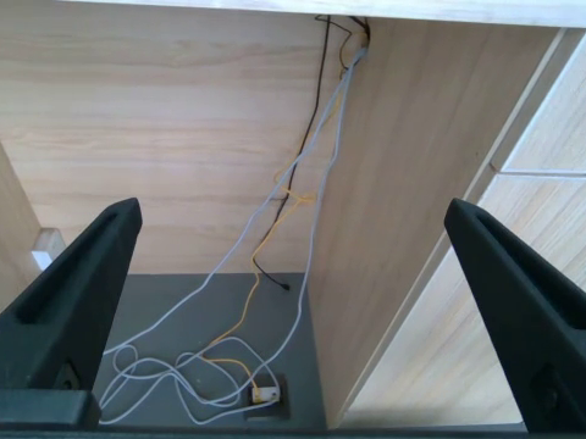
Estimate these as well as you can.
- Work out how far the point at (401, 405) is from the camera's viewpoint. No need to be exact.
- approx. 80 centimetres
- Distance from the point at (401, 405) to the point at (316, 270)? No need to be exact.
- approx. 39 centimetres
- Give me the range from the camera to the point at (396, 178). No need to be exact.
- approx. 60 centimetres
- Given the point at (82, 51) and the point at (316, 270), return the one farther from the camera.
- the point at (316, 270)
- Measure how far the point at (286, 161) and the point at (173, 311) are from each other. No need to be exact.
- approx. 52 centimetres
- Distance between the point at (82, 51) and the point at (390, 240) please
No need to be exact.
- approx. 63 centimetres
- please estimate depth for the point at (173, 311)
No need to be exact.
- approx. 110 centimetres
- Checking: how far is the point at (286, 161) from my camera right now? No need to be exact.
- approx. 94 centimetres
